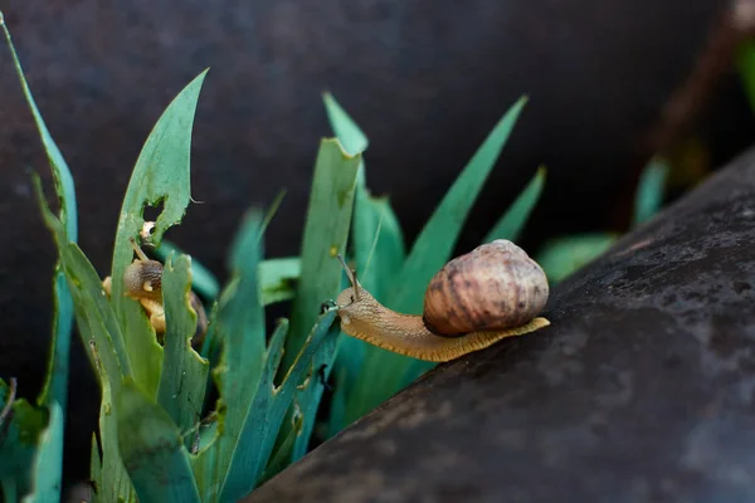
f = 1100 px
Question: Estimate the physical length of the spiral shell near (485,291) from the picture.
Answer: 32 millimetres

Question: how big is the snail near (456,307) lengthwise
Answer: 54 millimetres

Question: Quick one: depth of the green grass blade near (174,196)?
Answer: 279 millimetres

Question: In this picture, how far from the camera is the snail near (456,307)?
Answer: 280 millimetres

